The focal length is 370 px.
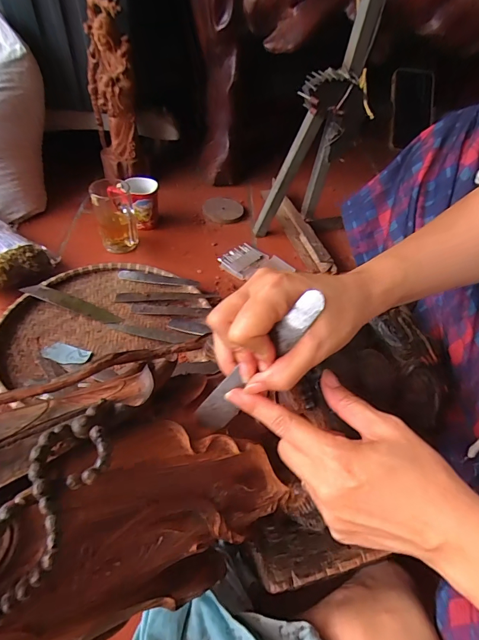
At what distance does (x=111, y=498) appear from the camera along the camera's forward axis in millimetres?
241

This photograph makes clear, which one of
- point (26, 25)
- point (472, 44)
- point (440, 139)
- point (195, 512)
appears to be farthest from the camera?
point (26, 25)

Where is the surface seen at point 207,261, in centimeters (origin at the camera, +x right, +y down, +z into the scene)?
(-6.7, -12.3, 78.0)

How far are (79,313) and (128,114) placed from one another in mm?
504

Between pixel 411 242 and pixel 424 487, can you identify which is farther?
pixel 411 242

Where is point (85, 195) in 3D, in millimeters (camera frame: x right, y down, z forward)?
(-371, -298, 888)

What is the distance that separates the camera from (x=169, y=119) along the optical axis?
0.964 meters

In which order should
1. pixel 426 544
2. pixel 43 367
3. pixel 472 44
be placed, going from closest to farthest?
pixel 426 544
pixel 43 367
pixel 472 44

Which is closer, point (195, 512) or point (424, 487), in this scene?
point (424, 487)

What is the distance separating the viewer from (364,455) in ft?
0.748

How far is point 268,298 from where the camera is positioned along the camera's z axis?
23.2 cm

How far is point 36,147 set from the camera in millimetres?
869

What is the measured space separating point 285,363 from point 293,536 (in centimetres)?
24.0

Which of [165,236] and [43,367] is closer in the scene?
[43,367]

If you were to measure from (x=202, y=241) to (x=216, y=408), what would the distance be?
60.1 cm

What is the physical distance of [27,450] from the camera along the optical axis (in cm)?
22.0

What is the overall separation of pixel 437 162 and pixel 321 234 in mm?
400

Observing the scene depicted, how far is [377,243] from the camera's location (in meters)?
0.529

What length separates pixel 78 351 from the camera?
23.25 inches

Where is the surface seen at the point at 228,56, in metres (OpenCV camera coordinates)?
(-0.025, -0.594, 0.836)

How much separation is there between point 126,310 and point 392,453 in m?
0.532

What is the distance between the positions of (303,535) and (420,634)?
0.396ft

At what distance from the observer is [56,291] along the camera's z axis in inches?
26.04
